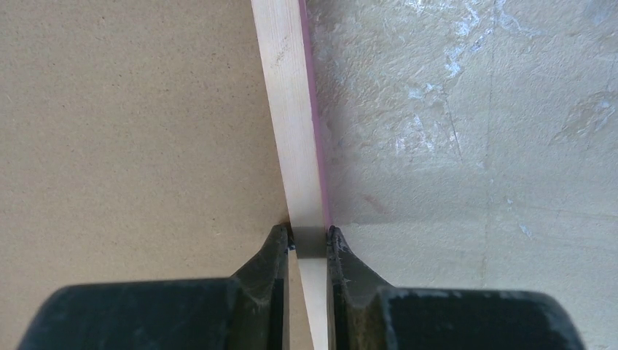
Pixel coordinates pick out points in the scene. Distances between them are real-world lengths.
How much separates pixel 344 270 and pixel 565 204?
120mm

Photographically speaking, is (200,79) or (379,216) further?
(379,216)

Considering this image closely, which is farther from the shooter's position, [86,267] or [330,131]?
[86,267]

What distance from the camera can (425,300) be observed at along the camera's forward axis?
3.1 centimetres

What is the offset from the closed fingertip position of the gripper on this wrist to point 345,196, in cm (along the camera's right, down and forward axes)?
(1.8, -1.7, 0.3)

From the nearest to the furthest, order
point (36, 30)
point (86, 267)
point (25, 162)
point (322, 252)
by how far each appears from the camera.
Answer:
point (322, 252), point (36, 30), point (25, 162), point (86, 267)

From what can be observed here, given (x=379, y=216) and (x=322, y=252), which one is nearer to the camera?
(x=322, y=252)

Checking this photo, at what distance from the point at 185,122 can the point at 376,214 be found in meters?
0.099

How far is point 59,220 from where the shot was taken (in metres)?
0.173

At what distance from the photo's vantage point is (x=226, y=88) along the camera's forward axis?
133 mm

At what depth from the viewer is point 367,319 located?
0.030m

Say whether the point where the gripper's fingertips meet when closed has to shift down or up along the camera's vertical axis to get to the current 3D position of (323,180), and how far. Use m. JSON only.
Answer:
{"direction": "up", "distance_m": 0.025}

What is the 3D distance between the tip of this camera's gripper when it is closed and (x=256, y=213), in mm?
30

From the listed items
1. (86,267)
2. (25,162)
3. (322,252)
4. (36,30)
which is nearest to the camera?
(322,252)

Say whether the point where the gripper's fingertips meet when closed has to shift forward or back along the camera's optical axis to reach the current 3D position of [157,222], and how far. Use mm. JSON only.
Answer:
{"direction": "forward", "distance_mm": 20}

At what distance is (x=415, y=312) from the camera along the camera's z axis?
0.030 metres

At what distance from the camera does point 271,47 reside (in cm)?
10.8

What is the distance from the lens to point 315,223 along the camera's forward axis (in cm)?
13.5

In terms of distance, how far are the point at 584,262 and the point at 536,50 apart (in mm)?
112

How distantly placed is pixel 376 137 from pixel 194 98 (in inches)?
3.18

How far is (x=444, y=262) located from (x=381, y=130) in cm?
8.1

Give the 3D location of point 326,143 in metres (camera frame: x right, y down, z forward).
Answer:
(0.006, -0.015, 0.140)

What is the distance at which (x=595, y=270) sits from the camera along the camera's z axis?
0.513 ft

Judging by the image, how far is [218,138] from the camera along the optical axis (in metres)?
0.143

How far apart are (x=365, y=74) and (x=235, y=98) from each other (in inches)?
2.18

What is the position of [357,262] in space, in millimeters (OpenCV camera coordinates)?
(14, 26, 94)

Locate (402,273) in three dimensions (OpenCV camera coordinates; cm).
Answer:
(4.9, 5.2, 17.0)
